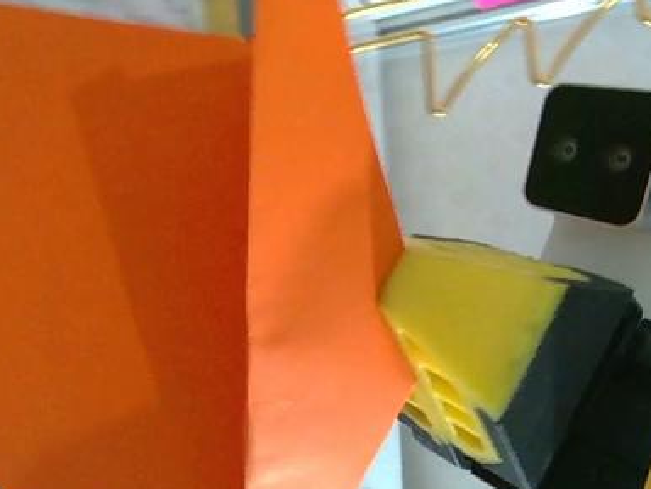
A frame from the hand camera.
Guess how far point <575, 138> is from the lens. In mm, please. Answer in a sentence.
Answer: From the viewpoint of this photo, point <575, 138> is 214 millimetres away.
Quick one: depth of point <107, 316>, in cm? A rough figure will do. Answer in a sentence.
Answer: The depth of point <107, 316> is 15 centimetres.
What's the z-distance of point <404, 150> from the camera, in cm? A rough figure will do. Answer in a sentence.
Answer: The camera is separated from point <404, 150> by 82 centimetres.
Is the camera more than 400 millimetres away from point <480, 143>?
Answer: Yes.
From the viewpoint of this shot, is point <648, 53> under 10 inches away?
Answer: No.
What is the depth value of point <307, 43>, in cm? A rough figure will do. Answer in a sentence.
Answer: Point <307, 43> is at a depth of 12 centimetres.
